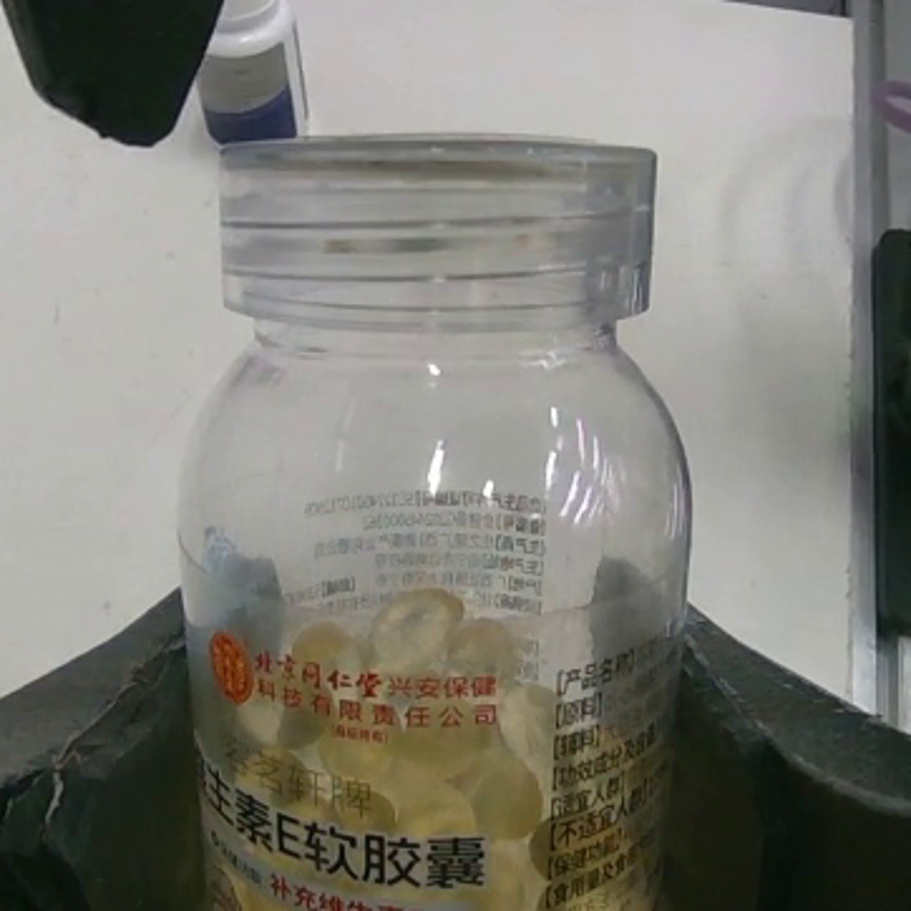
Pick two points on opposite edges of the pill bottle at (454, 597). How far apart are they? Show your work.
Physical span ≈ 4.7 cm
Endpoints: (184, 597), (683, 597)
Span in pixels = 683 - 184 = 499 px
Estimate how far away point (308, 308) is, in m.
0.08
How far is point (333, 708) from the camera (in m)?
0.08
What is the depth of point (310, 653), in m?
0.08
